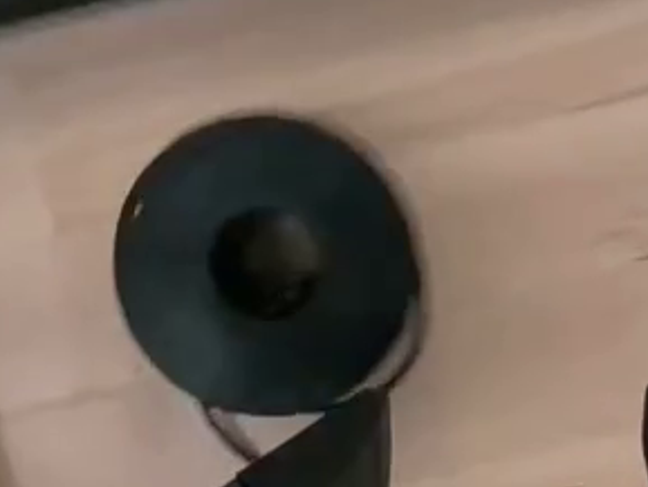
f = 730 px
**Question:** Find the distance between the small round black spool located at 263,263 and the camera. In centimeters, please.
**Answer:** 18.7cm

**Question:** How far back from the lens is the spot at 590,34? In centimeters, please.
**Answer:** 19.3cm

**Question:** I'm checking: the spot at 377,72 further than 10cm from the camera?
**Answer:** yep

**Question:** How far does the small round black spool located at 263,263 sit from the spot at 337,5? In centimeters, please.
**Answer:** 7.4cm

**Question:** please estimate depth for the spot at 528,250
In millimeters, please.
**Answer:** 195mm

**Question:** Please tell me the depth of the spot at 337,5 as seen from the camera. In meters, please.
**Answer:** 0.204m

